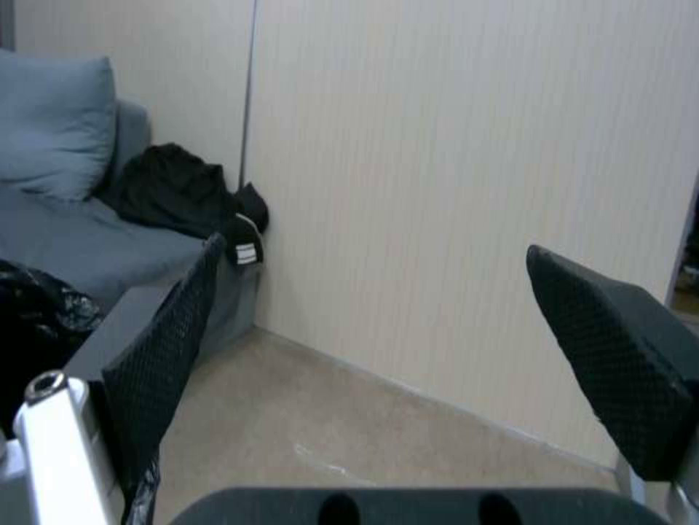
Q1. From this vantage point, how far off is the point at [440, 321]?
Options: 246.0 cm | 112.4 cm
A1. 112.4 cm

Q2. what depth is the point at [276, 292] at
Options: 249.5 cm | 129.8 cm
A2. 129.8 cm

Q3. How far does the camera sit from the point at [500, 439]?
Options: 104.6 cm | 149.8 cm | 73.0 cm
A3. 104.6 cm

